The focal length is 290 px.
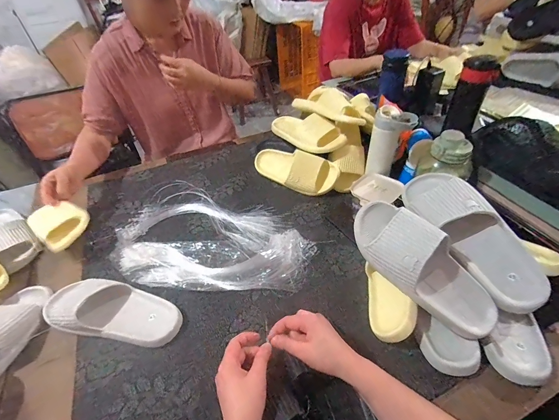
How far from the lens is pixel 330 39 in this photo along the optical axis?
125.0 cm

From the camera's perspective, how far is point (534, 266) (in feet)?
1.571

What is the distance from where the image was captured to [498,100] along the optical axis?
2.851ft

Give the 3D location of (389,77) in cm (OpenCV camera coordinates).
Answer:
(30.7, -36.9, 81.0)

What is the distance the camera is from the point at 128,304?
56.7 centimetres

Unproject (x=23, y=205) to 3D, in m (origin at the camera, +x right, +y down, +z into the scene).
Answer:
(-0.759, -0.013, 0.864)

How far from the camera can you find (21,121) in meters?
1.862

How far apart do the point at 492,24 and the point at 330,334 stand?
4.651 feet

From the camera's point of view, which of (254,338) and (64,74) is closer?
(254,338)

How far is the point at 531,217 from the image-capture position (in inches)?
22.53

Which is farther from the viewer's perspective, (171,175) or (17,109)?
(17,109)

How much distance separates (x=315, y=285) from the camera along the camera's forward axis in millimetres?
602

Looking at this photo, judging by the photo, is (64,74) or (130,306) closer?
(130,306)

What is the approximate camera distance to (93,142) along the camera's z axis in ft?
2.824

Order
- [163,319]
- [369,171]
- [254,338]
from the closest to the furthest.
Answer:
[254,338], [163,319], [369,171]

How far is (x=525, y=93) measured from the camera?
89.2cm

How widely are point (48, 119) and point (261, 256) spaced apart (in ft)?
6.957

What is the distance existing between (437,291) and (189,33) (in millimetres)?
971

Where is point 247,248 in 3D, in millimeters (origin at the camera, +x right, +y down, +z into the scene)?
(-75, 89, 679)

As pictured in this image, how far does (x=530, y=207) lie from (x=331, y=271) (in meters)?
0.413

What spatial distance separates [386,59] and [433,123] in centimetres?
22.2

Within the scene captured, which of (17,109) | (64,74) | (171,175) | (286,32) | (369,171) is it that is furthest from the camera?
(286,32)

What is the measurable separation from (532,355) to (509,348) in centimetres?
3.3
